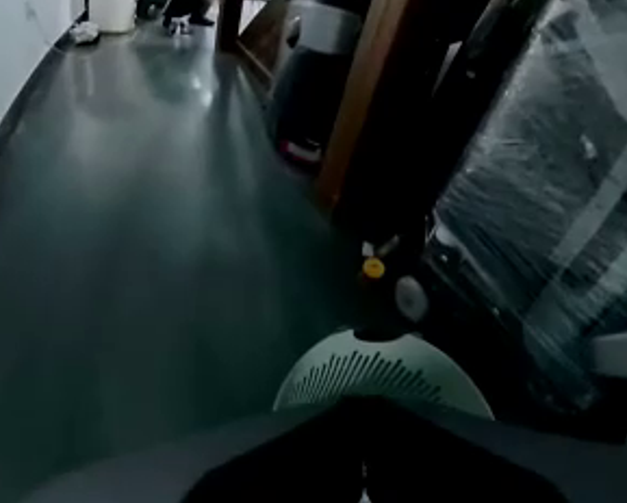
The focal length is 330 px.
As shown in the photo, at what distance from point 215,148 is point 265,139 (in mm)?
243

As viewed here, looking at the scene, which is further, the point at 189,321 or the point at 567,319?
the point at 189,321

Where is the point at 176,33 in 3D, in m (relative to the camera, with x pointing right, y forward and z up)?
(-1.221, 2.446, 1.858)

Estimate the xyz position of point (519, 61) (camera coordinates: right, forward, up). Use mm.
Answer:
(371, 477, 353)

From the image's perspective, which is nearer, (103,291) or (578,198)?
(578,198)

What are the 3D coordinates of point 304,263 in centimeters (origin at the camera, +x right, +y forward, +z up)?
(-2.6, 95.9, -3.5)

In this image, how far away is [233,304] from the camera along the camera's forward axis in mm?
807

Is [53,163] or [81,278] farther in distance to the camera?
[53,163]

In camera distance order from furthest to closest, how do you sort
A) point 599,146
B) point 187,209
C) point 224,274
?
point 187,209
point 224,274
point 599,146

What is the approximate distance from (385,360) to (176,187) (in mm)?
885

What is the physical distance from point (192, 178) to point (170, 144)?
0.835 feet

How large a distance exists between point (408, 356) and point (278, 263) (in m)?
0.51

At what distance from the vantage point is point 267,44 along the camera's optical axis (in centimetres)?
178.6

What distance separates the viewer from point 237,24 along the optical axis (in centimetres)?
217.5

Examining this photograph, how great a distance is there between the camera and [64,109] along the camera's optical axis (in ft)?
4.14

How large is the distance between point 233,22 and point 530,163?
2496 millimetres

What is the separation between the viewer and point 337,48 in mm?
1011

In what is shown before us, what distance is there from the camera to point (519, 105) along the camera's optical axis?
0.49 metres

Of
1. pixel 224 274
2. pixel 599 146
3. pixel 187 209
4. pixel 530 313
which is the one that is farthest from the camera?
pixel 187 209

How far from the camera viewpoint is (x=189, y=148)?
4.074 feet

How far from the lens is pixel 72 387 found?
576 millimetres

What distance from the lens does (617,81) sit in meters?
0.34

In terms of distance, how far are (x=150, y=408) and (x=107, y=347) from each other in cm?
17.0
